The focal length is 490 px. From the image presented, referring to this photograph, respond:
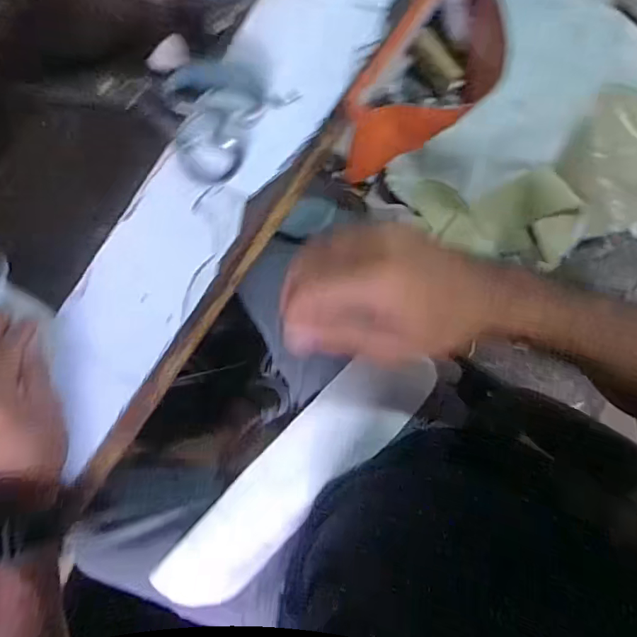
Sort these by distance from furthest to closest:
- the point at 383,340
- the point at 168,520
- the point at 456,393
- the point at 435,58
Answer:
the point at 168,520
the point at 456,393
the point at 435,58
the point at 383,340

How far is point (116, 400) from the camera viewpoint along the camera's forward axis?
409 mm

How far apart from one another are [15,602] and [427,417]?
42.0 cm

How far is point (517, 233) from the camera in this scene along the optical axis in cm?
104.9

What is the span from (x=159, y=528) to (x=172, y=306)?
384mm

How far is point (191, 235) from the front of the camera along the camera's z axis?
15.81 inches

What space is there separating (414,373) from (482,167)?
24.29 inches

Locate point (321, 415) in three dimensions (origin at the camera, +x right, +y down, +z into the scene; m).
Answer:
(0.004, 0.116, 0.582)

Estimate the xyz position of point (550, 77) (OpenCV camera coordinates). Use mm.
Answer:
(488, -507, 1022)

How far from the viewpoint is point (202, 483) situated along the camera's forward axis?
0.755 m

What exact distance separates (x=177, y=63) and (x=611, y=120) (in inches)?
35.47

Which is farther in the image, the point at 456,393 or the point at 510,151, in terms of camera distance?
the point at 510,151

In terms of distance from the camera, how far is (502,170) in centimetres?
99.8

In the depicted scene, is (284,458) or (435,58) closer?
(435,58)

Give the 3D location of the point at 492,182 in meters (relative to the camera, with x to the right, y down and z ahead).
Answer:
(0.362, -0.284, 1.014)

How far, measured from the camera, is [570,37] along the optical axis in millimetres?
1036

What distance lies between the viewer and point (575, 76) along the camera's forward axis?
100.3 cm

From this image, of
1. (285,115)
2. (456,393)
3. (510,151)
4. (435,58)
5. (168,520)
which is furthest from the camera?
(510,151)

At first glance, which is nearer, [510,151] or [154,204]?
[154,204]

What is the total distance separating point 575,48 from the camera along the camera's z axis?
1.028 m

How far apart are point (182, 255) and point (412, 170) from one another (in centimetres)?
74.1

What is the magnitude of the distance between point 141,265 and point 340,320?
0.210 m

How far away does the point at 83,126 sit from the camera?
1.467ft
